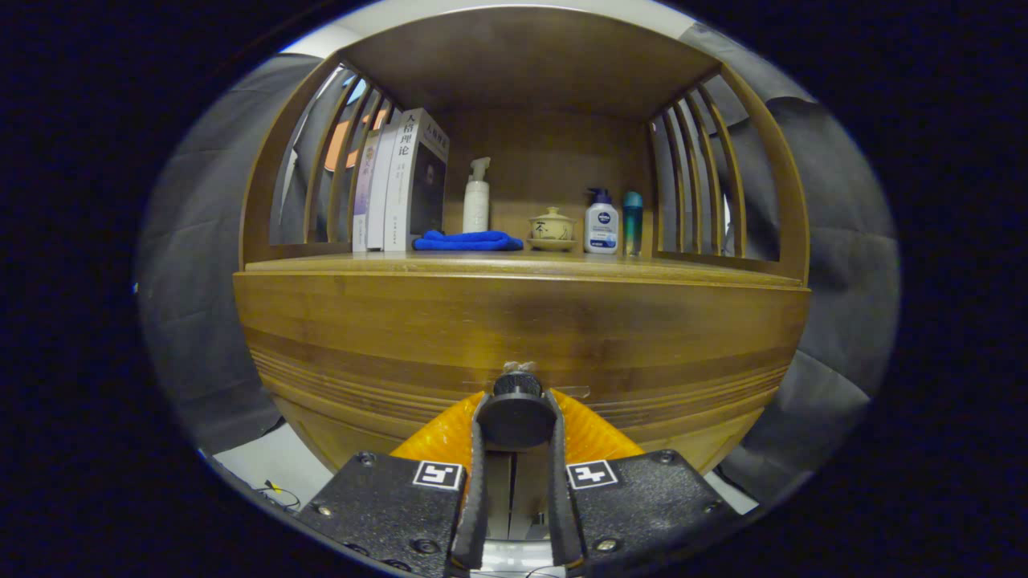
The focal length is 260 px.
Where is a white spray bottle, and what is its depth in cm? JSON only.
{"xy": [476, 197], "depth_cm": 42.0}
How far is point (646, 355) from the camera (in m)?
0.14
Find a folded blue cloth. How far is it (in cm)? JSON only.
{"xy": [467, 241], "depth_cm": 34.5}
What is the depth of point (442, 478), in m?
0.06
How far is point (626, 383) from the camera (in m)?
0.14
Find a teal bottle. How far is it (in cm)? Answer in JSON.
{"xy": [634, 221], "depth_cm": 45.0}
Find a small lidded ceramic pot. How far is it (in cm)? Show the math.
Pixel: (551, 229)
Edges: (531, 227), (573, 230)
Apparent span = √((573 - 531)² + (230 - 227)²) = 42 px
Physical span ≈ 7.0 cm
Depth = focal length × physical span / apparent span = 260 × 7.0 / 42 = 43.3 cm
